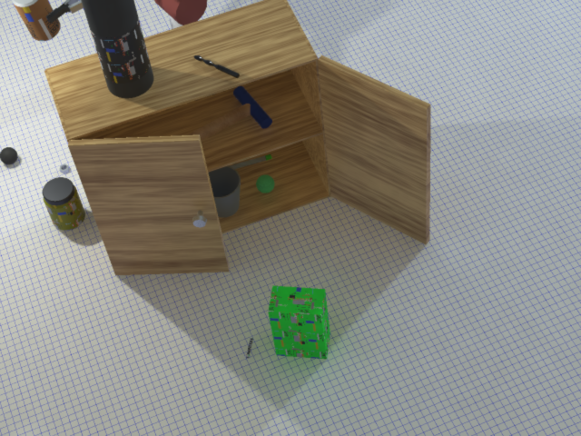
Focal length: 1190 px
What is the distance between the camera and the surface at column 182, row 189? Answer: From where the picture was taken, the surface at column 182, row 189 is about 7.3 ft away.
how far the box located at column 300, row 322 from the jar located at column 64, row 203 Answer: A string stretched from the box located at column 300, row 322 to the jar located at column 64, row 203 would measure 2.0 ft.
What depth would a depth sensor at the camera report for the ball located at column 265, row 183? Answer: The ball located at column 265, row 183 sits 8.3 ft from the camera.
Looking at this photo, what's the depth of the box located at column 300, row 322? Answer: The image puts the box located at column 300, row 322 at a depth of 7.2 ft.
